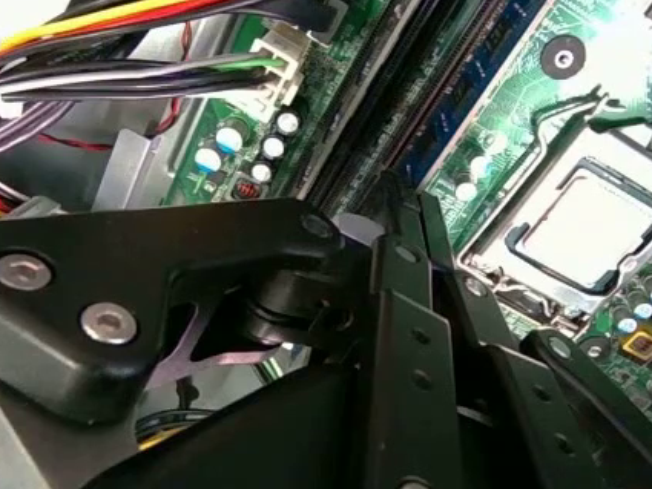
I'd like the distance from the camera to the point at (315, 115).
6.8 inches

Can you see whether the point at (42, 388) or the point at (623, 259) is farther from the camera?
the point at (623, 259)

Find the distance between the point at (362, 359) and the camera.
3.5 inches

closest to cam between the point at (137, 460) and the point at (579, 144)?
the point at (137, 460)

How much is the distance from the point at (315, 115) to the point at (42, 388)?
4.6 inches

Based on this photo, what's the distance between the point at (623, 259) and the point at (123, 371)?
6.4 inches

Give the depth of the point at (123, 371) relative to the camera.
2.8 inches

